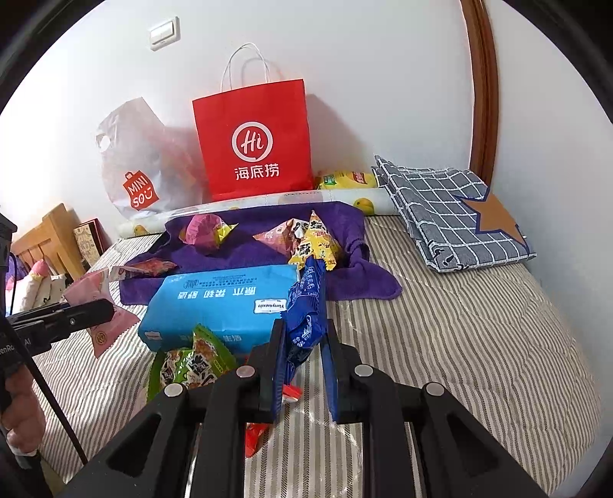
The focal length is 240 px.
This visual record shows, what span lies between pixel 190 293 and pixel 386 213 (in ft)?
1.231

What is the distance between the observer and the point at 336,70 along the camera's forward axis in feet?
1.286

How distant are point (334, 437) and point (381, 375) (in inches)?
4.63

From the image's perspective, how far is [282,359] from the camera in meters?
0.093

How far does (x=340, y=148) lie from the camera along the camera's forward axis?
51.5 centimetres

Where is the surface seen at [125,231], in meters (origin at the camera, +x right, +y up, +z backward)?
(-0.433, 0.085, -0.455)

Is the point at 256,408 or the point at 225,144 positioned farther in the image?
the point at 225,144

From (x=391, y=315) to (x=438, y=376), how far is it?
0.088 metres

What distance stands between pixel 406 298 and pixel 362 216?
189 mm

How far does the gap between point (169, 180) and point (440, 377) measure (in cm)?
56.6

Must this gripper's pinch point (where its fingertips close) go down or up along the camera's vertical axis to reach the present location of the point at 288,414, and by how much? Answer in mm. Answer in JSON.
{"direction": "down", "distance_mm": 85}

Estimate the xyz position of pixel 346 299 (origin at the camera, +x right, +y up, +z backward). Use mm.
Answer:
(51, -39, -268)

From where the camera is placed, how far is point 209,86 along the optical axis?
408mm

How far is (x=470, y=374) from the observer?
0.167 meters

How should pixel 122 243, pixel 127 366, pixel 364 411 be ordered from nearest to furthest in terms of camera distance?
pixel 364 411 < pixel 127 366 < pixel 122 243

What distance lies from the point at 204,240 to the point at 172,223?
150mm

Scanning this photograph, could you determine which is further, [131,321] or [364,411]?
[131,321]

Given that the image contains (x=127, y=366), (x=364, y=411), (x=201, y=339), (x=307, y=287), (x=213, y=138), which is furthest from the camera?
(x=213, y=138)

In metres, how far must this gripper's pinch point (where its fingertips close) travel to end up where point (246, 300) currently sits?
0.082

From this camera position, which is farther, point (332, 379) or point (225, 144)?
point (225, 144)

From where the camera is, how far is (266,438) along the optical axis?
0.487ft

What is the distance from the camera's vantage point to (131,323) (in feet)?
0.559

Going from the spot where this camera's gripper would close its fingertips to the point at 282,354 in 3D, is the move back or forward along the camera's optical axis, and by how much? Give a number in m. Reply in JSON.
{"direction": "back", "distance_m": 0.037}

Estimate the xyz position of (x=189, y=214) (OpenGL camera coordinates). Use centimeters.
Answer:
(-23.1, 10.6, -43.7)

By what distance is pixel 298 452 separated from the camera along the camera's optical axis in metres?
0.138

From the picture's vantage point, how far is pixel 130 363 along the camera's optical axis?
20.2 cm

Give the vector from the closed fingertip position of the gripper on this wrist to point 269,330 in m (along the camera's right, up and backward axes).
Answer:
(-0.026, -0.012, -0.045)
